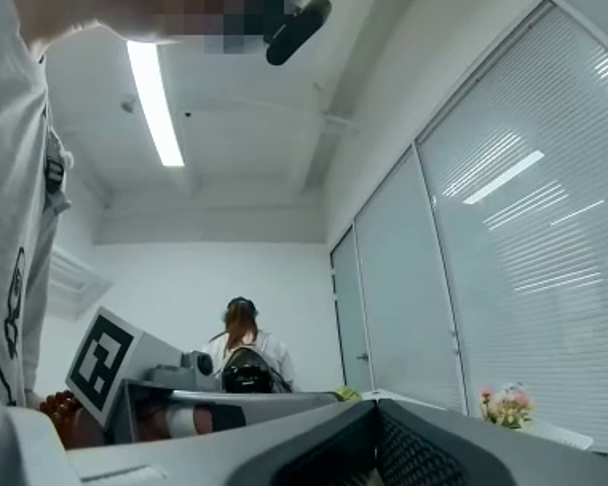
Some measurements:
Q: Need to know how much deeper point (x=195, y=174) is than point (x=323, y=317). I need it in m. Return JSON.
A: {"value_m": 0.45}
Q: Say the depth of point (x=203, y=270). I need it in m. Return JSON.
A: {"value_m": 3.04}
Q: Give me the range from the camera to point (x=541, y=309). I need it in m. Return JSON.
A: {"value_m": 0.53}
